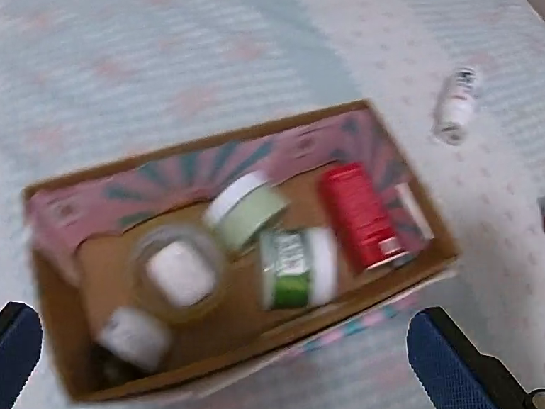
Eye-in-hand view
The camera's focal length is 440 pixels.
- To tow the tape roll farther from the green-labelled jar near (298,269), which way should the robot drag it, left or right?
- Left.
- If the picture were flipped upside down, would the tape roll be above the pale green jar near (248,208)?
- Yes.
